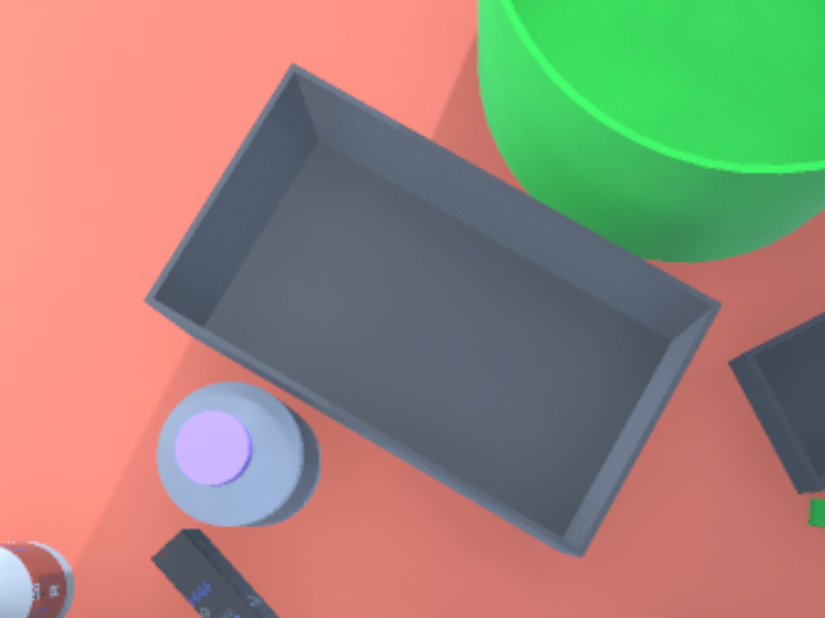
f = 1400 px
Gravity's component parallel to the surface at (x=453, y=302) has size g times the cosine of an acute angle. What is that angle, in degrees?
90

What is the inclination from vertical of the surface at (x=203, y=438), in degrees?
90

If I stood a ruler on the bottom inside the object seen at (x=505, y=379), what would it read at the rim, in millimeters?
115

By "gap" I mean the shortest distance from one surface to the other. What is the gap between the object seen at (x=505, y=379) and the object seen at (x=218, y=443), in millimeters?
6

